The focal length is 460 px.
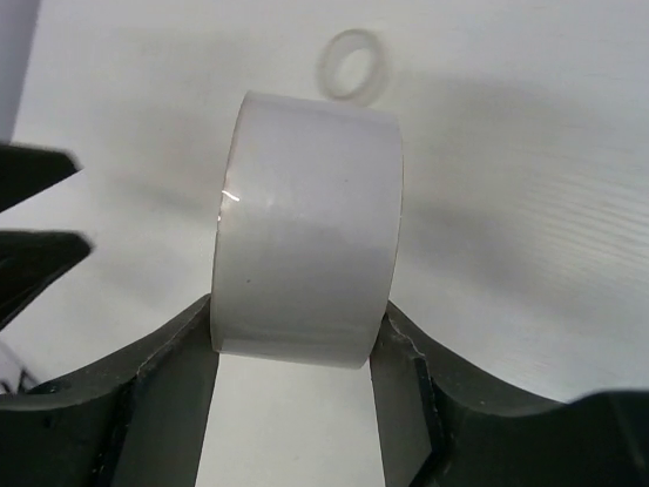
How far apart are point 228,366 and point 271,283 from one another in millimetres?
302

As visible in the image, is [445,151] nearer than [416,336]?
No

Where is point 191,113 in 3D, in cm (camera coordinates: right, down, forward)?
(-12.6, -12.3, 43.6)

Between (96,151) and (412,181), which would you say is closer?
(412,181)

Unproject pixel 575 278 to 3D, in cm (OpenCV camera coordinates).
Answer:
(14.0, 2.0, 25.7)

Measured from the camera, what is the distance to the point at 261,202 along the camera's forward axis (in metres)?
0.11

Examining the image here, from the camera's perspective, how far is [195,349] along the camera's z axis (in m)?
0.12

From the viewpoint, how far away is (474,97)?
29.5cm

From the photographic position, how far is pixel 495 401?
68mm

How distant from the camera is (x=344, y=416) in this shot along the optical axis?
1.077 ft

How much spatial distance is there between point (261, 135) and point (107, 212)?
17.34 inches

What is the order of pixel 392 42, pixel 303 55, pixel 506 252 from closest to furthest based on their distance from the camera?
1. pixel 506 252
2. pixel 392 42
3. pixel 303 55

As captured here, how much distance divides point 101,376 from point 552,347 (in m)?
0.25

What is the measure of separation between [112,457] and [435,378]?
0.06m

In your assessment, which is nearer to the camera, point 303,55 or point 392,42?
point 392,42

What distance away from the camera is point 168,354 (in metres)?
0.09

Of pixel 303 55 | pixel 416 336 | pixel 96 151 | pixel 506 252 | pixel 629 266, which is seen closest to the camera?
pixel 416 336

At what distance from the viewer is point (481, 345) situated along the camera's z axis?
0.28m

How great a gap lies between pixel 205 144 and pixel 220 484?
0.987 ft

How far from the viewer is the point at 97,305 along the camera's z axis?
0.50 meters

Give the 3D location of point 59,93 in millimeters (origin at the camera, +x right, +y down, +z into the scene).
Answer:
(-334, -189, 572)

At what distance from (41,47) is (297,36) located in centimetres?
43.3

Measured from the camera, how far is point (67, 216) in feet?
1.78
